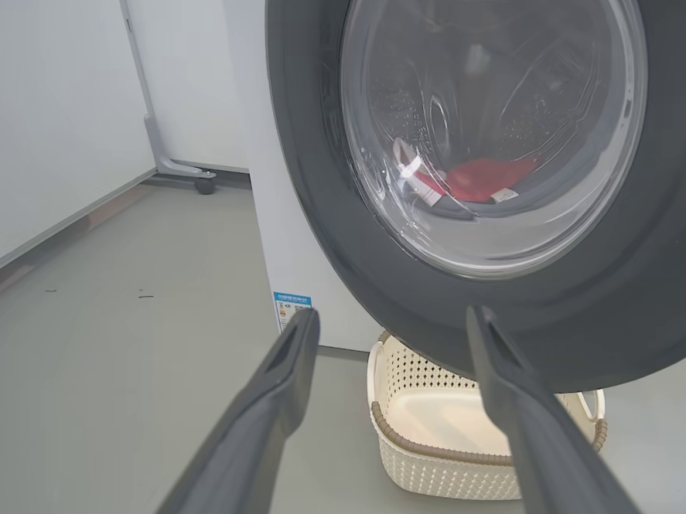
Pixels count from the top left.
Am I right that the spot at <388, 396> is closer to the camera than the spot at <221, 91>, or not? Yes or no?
Yes

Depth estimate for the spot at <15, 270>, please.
Roughly 71.2 cm.

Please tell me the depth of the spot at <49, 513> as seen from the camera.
Approximately 41.6 cm.

